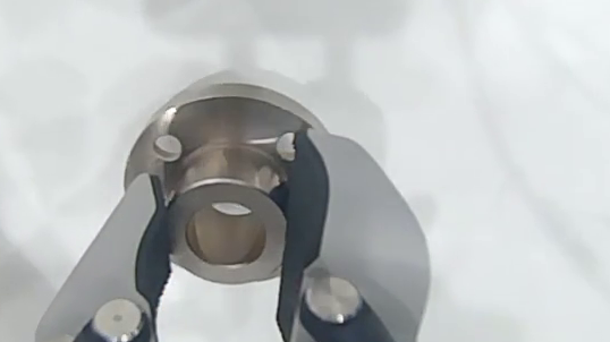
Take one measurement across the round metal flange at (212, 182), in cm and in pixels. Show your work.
True size ≈ 4.7 cm
Endpoints: (187, 270), (242, 83)
Size in pixels = √((242 - 187)² + (270 - 83)²) = 195 px
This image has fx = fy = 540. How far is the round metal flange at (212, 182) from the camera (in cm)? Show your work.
Distance from the camera = focal length × true size / size in pixels = 540 × 4.7 / 195 = 13.0 cm
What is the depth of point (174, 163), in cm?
13.0
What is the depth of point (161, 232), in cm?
11.4
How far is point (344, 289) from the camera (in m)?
0.087
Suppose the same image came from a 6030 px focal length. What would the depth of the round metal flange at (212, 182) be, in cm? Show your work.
Distance from the camera = focal length × true size / size in pixels = 6030 × 4.7 / 195 = 145.3 cm
